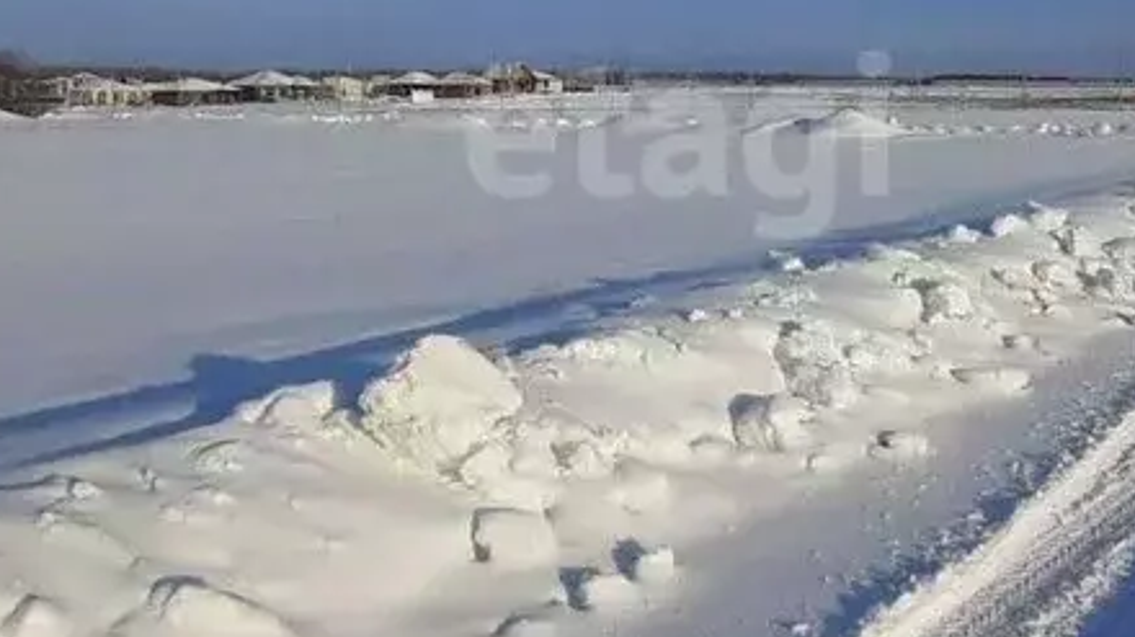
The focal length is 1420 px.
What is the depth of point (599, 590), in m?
6.062
